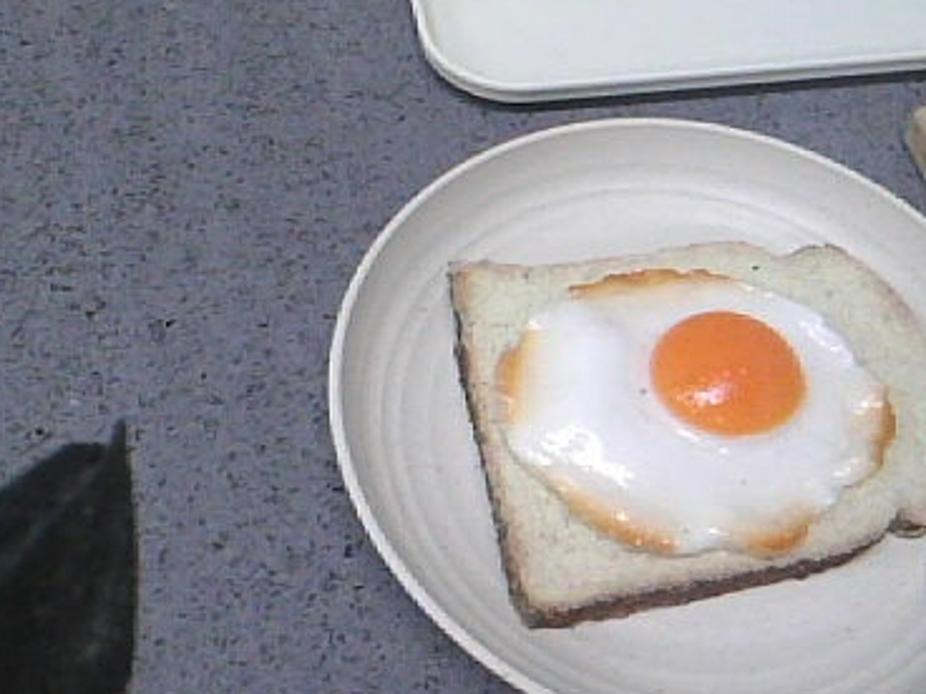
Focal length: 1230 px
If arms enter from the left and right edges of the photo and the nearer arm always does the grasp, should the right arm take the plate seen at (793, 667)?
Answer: Yes
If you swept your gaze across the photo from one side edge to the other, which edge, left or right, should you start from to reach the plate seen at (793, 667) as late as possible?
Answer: Left
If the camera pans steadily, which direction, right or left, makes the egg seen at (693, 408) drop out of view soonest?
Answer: Left
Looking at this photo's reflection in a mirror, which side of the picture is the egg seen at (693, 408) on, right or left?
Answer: Left
